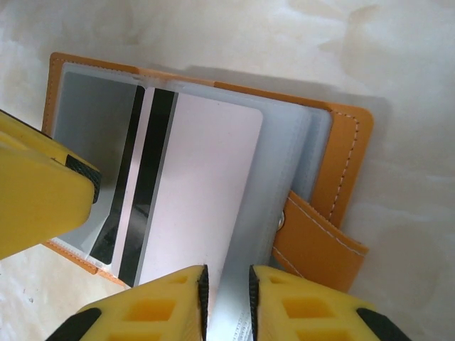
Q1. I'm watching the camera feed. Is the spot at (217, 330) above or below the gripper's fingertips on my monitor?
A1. below

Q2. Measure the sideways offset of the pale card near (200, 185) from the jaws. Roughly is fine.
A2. 1 cm left

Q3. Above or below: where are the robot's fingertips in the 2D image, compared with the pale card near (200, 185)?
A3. below

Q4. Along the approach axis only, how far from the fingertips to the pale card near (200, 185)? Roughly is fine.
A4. roughly 2 cm

